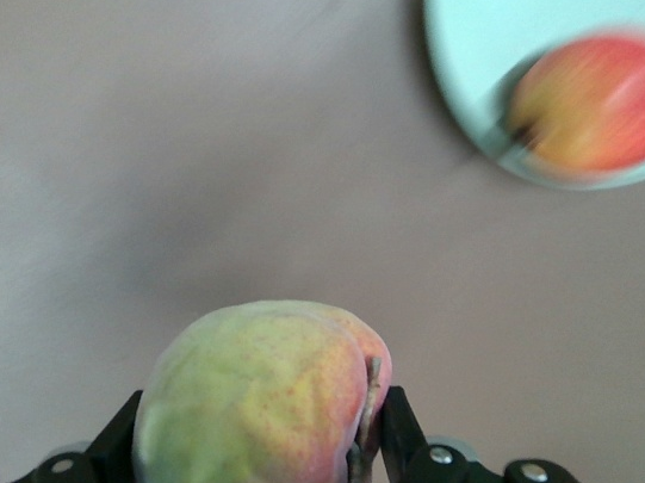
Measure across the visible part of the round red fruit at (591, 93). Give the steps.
Physical span ~ 6.9 cm
Endpoints: (577, 40), (612, 172)
Span in the image = sqrt((612 - 577)**2 + (172 - 40)**2) = 137 px
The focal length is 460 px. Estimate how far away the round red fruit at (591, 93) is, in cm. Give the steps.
Distance from the camera = focal length * physical span / span in the image = 460 * 6.9 / 137 = 23.2 cm
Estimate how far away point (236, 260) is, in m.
0.30
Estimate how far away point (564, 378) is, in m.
0.36
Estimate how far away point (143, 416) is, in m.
0.12
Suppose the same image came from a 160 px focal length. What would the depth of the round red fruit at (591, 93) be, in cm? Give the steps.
Distance from the camera = focal length * physical span / span in the image = 160 * 6.9 / 137 = 8.1 cm
